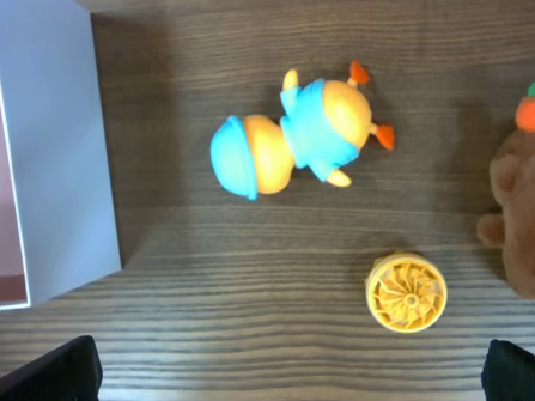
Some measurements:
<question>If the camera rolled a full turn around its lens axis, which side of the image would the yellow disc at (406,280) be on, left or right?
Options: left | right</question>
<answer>right</answer>
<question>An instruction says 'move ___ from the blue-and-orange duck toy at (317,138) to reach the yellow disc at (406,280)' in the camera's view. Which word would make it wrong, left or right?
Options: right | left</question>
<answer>left</answer>
